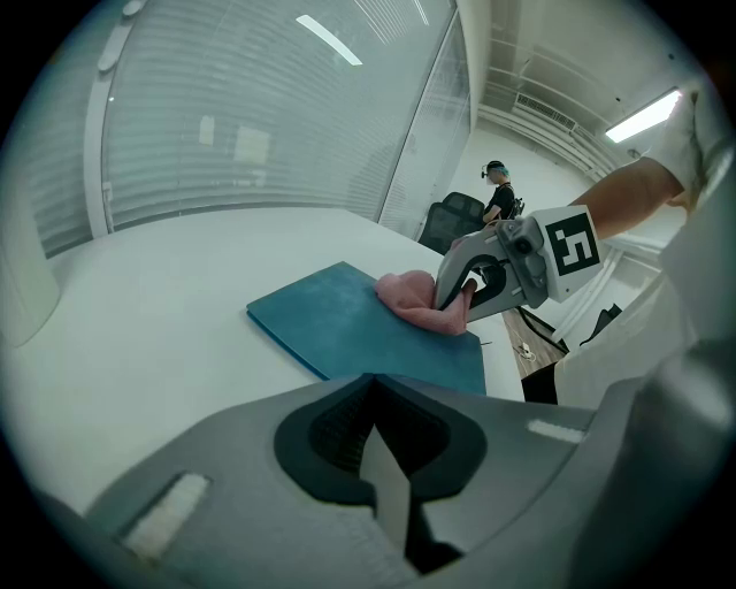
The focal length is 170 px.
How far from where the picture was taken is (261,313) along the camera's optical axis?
128 mm

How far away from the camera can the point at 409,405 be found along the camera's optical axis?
7.1 cm

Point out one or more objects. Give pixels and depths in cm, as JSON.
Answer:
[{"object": "notebook", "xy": [342, 326], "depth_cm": 14.9}, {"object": "cloth", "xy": [406, 297], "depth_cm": 18.6}]

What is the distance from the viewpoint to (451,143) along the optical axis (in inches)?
56.17

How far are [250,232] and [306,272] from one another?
0.485ft

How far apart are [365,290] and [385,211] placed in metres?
0.95

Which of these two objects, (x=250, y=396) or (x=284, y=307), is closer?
(x=250, y=396)

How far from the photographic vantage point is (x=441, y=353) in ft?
0.52

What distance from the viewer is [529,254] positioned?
138 mm

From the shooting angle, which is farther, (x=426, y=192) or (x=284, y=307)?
(x=426, y=192)

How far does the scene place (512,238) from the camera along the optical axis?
143mm

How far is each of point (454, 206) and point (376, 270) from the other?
1.28m

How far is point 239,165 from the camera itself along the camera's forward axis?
0.28 m

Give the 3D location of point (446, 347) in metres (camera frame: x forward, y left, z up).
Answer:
(0.169, -0.081, -0.059)

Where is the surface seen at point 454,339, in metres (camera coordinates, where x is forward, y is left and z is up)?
(0.185, -0.098, -0.055)

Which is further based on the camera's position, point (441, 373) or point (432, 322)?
point (432, 322)

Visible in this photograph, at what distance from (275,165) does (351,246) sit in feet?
1.02

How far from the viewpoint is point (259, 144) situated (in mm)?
287
